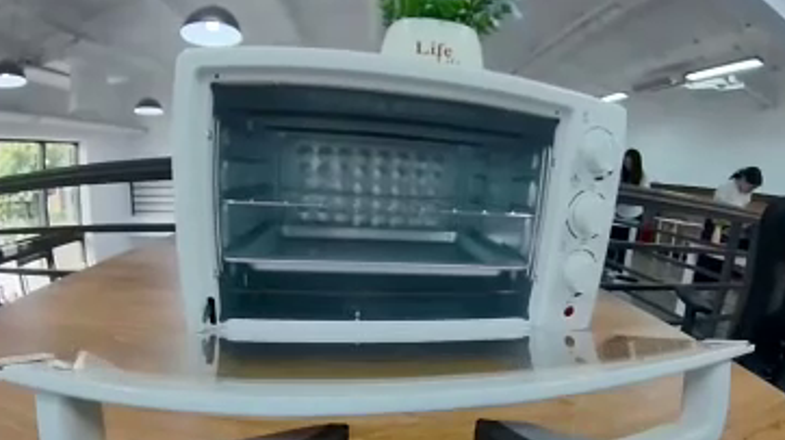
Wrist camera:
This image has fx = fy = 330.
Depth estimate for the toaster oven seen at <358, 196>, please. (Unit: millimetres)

503 millimetres

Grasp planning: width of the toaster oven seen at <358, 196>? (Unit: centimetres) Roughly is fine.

25 centimetres

